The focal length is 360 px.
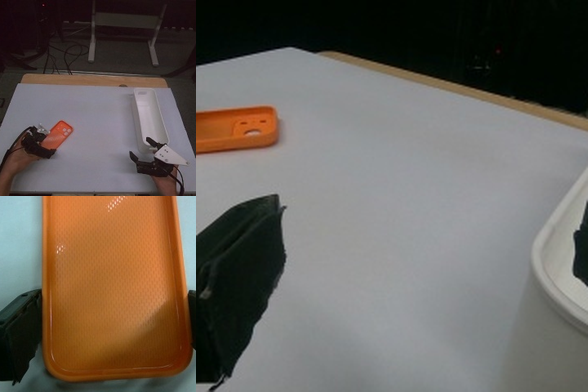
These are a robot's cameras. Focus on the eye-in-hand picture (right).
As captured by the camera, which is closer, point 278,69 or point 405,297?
point 405,297

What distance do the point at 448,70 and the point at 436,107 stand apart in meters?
1.279

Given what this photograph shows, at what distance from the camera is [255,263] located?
7.5cm

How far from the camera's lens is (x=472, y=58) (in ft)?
5.622

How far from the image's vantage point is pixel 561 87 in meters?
1.658

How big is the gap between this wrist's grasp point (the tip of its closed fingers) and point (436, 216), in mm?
155

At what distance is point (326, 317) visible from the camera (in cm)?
19.1

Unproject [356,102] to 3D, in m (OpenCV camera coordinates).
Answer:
(-0.044, -0.119, 0.448)

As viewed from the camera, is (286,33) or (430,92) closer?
(430,92)

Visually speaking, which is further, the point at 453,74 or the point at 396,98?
the point at 453,74

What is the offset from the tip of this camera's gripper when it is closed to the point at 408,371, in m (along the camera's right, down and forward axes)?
(-0.001, 0.077, 0.056)

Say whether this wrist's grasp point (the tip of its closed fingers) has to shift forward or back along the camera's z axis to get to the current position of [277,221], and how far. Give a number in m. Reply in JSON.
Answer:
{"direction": "back", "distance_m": 0.028}

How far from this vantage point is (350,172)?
1.024 feet

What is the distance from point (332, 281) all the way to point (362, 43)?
1.551 metres

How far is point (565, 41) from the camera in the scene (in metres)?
1.541

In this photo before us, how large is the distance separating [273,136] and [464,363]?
269 mm

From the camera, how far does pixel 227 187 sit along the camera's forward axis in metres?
0.287

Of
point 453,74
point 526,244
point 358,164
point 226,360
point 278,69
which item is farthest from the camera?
point 453,74

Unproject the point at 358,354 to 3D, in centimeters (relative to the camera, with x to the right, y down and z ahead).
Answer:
(-1.6, 7.8, 17.4)

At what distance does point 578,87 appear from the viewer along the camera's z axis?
5.266ft

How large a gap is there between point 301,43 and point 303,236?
1.378 metres

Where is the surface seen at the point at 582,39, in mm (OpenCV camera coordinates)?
(812, -666, 1500)

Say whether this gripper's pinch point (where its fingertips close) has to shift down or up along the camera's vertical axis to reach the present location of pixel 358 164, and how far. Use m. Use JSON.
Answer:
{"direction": "up", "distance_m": 0.035}

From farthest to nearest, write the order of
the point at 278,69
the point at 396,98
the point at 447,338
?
1. the point at 278,69
2. the point at 396,98
3. the point at 447,338

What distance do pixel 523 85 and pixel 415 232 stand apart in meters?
1.741

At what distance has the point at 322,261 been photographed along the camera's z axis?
22.4 cm

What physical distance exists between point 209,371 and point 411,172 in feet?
0.859
